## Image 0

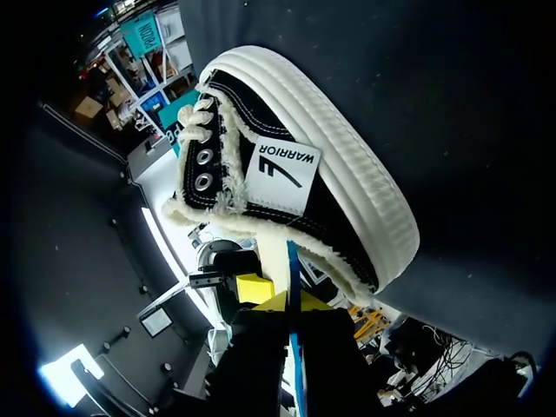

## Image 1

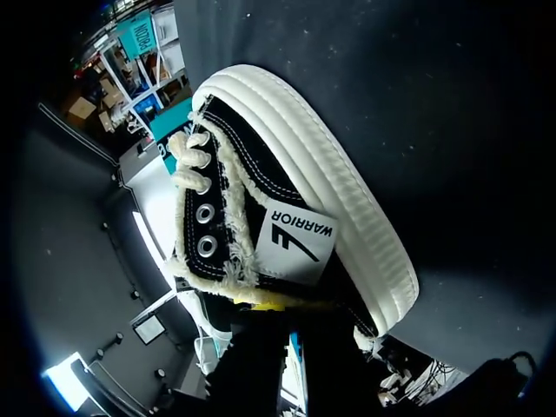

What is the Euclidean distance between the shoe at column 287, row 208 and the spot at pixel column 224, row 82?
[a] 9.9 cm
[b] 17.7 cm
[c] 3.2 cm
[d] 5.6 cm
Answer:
[a] 9.9 cm
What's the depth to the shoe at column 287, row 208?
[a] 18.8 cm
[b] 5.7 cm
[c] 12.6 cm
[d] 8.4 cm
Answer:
[d] 8.4 cm
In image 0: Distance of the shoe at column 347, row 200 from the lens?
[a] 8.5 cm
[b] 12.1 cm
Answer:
[a] 8.5 cm
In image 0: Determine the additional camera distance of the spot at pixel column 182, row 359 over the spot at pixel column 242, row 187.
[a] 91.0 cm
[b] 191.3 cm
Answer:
[b] 191.3 cm
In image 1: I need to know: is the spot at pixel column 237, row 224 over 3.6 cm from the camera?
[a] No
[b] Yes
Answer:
[b] Yes
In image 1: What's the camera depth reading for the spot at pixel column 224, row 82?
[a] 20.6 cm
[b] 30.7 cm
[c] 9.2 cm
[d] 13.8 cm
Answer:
[c] 9.2 cm
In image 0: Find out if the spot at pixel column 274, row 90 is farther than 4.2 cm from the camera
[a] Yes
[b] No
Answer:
[a] Yes
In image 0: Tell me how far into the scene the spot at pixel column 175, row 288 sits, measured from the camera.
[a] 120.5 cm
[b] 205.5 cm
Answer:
[a] 120.5 cm
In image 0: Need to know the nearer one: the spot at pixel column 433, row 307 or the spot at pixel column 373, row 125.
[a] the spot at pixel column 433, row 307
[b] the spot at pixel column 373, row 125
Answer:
[b] the spot at pixel column 373, row 125
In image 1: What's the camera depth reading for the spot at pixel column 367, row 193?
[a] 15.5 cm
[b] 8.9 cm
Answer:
[b] 8.9 cm
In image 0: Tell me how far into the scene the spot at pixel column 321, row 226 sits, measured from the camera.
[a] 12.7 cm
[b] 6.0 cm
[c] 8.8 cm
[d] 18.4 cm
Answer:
[c] 8.8 cm
